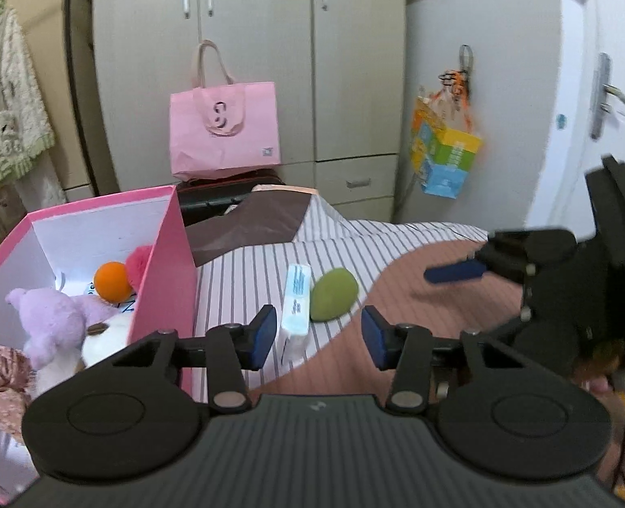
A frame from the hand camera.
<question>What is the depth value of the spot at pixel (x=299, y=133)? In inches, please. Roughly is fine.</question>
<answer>38 in</answer>
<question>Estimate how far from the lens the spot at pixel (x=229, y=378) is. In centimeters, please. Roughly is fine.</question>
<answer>7 cm</answer>
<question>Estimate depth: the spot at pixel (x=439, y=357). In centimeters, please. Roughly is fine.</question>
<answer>9 cm</answer>
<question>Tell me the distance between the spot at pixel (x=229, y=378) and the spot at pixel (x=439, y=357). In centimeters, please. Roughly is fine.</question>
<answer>7 cm</answer>
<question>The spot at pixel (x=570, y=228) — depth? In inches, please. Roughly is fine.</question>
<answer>23 in</answer>
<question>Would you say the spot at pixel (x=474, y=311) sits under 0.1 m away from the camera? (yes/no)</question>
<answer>no</answer>
